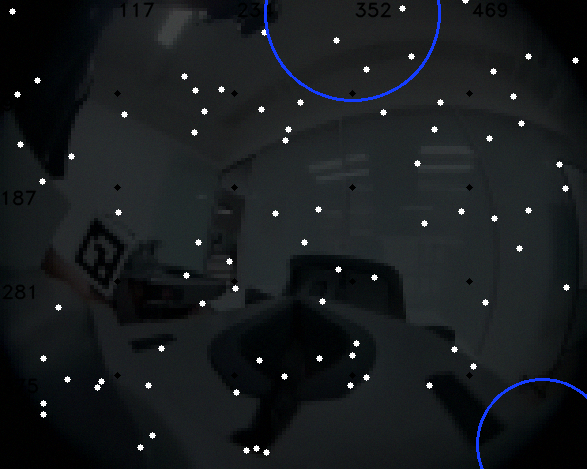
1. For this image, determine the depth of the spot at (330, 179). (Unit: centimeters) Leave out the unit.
102
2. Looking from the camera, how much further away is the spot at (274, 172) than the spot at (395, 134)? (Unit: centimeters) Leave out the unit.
58
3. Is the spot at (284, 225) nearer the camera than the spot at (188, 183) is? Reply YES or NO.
YES.
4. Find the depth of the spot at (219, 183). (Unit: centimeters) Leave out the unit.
197
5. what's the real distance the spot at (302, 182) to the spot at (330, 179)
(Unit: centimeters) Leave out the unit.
25
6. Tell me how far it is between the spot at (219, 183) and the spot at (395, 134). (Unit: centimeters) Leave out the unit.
229
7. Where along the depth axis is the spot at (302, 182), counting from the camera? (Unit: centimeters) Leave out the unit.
115
